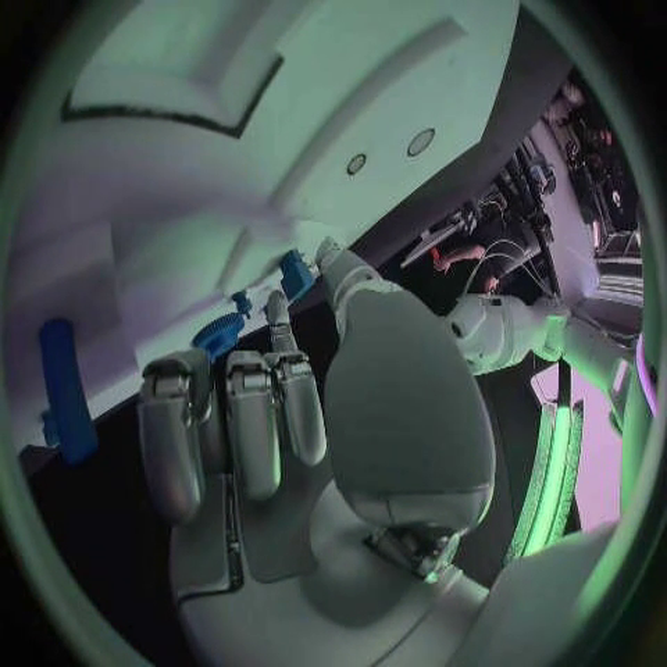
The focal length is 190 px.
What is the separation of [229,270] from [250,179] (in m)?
0.057

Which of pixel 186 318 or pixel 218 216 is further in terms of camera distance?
pixel 186 318

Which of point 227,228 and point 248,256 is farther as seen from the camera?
point 248,256

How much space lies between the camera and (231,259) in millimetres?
104

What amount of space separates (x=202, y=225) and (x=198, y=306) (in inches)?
2.93

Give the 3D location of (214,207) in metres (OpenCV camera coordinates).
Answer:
(-0.049, -0.043, 0.065)

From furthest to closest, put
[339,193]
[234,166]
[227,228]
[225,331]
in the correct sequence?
[225,331]
[339,193]
[227,228]
[234,166]

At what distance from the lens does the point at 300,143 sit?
6.3 centimetres

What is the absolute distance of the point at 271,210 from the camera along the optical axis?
0.091m

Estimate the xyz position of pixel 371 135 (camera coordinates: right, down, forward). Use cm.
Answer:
(2.1, -7.6, 6.9)

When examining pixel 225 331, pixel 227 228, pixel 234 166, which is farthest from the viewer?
pixel 225 331

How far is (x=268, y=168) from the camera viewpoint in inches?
2.60

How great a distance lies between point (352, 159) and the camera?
0.080 metres

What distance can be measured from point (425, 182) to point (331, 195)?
0.140 m

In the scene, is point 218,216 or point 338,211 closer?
point 218,216

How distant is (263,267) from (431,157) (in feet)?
0.512

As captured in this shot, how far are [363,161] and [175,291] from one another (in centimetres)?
12.3

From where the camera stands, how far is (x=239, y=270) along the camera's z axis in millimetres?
113

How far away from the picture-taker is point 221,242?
0.086 m

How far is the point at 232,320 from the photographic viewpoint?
18.0 centimetres

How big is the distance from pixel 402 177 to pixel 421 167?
23 millimetres

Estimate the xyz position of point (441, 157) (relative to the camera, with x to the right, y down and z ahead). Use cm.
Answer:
(10.2, -12.8, 12.4)

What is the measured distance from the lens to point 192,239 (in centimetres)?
6.9
